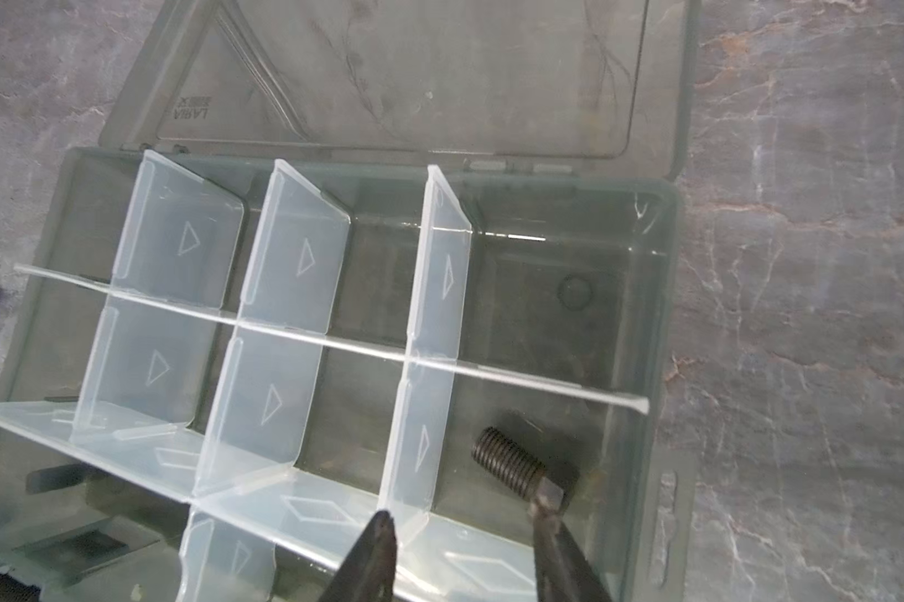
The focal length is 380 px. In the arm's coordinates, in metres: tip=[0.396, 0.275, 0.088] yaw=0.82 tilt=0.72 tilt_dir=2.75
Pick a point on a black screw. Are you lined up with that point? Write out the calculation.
Black screw: pixel (509, 459)
Going straight down, the gripper lands at: (502, 481)
Gap right in the image ≈ 0.003 m
Gap up in the image ≈ 0.008 m
Image right, in the arm's axes = (cos(yaw), sin(yaw)) = (cos(0.82), sin(0.82)) = (0.682, 0.731)
Image up, in the arm's axes = (-sin(yaw), cos(yaw)) = (-0.731, 0.682)
Move = gap right × image right + gap up × image up = 0.003 × (0.682, 0.731) + 0.008 × (-0.731, 0.682) = (-0.004, 0.008) m
New position = tip + move = (0.396, 0.275) + (-0.004, 0.008) = (0.392, 0.283) m
Length of the move = √((-0.004)² + 0.008²) = 0.009 m
Lined up (within 0.02 m)? 0.009 < 0.02, so yes
